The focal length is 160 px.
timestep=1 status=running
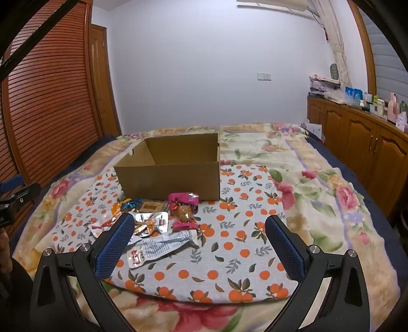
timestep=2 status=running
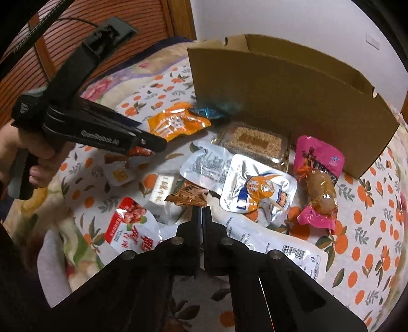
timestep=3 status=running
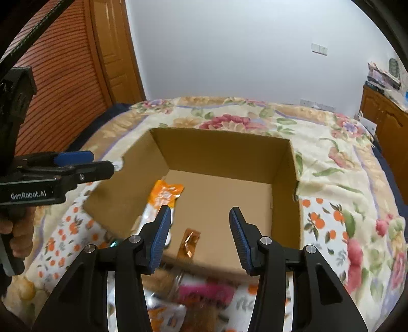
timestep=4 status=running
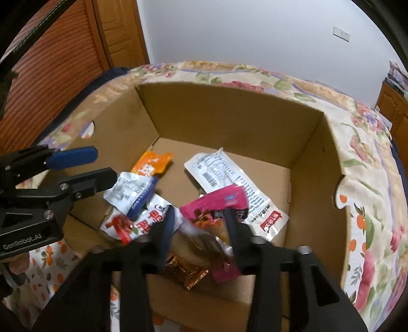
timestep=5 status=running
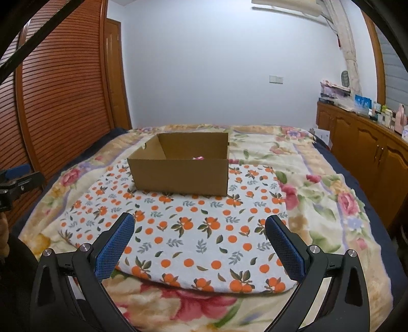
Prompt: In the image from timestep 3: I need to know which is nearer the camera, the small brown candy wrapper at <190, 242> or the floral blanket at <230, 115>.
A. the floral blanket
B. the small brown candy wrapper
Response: B

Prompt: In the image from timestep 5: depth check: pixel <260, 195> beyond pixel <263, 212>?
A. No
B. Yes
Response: B

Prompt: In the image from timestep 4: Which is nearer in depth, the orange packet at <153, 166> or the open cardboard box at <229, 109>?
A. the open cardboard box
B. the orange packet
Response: A

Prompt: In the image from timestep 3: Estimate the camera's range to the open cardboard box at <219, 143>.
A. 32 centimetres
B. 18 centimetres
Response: A

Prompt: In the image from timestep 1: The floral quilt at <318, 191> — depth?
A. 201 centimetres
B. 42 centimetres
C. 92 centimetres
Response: B

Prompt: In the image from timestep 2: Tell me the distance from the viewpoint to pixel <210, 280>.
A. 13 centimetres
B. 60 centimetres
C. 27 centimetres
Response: A

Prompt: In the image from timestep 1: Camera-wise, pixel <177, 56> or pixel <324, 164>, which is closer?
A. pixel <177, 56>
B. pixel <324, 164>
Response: B

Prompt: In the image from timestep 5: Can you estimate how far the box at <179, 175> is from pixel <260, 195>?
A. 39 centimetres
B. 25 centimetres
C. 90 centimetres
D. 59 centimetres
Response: B

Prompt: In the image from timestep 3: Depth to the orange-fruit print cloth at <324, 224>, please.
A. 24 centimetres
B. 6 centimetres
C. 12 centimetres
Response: A

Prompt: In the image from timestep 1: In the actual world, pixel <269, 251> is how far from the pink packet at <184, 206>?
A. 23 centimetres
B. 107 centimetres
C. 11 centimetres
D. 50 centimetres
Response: A

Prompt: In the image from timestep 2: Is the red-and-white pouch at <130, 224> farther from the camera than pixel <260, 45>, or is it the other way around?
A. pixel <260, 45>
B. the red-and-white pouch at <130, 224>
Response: A

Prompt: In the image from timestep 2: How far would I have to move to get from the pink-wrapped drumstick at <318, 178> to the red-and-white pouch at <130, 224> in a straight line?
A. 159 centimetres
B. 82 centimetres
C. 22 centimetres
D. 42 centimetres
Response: C

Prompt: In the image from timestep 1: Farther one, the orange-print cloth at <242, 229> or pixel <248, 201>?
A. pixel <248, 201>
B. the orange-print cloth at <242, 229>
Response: A

